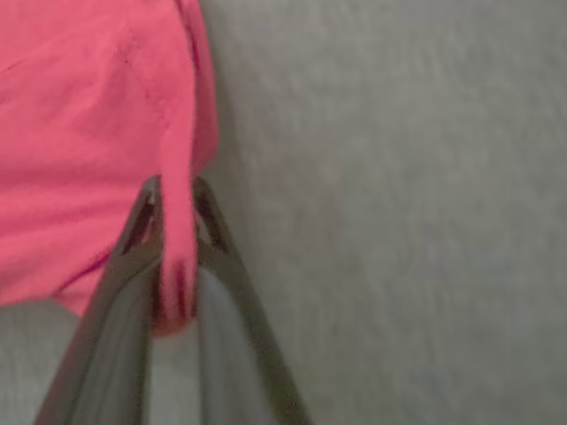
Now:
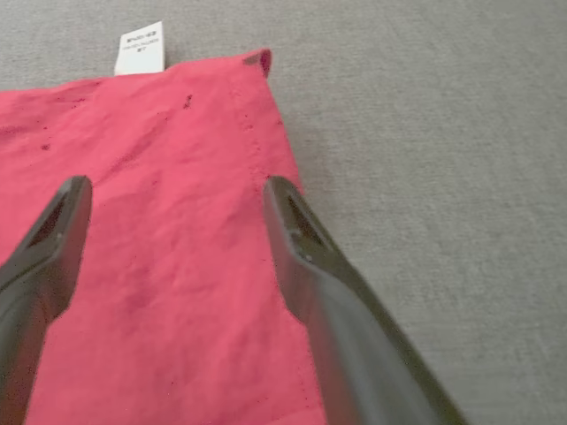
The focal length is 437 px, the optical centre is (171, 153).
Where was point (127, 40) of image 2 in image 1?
out of view
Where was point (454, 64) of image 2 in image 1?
out of view
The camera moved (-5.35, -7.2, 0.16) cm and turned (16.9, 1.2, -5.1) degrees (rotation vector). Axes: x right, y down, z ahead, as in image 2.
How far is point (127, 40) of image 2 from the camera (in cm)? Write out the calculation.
Same point in image 1: out of view, so can't triangulate
Depth ≈ 25.2 cm
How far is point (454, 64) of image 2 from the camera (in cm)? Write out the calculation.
Same point in image 1: out of view, so can't triangulate
Depth ≈ 21.5 cm
